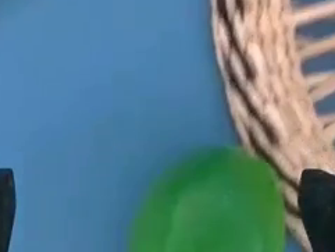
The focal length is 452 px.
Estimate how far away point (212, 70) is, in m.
0.173
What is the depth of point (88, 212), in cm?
16.9
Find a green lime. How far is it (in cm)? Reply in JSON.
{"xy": [207, 241], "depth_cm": 15.0}
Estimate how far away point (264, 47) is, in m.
0.170
